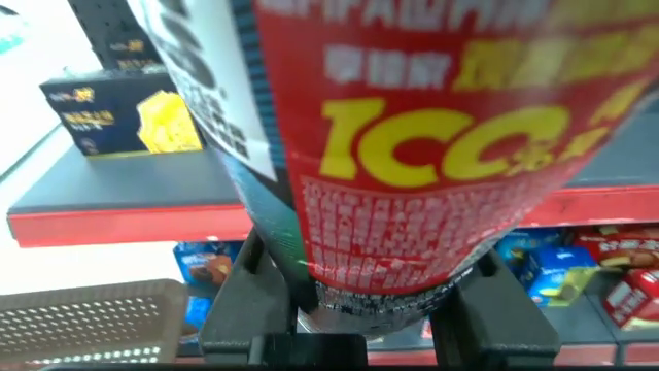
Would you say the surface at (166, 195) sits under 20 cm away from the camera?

no

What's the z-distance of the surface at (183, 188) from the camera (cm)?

38

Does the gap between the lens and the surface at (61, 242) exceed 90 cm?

no

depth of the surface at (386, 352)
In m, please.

0.61

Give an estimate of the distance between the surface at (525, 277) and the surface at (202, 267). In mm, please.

629

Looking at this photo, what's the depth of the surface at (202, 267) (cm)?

68

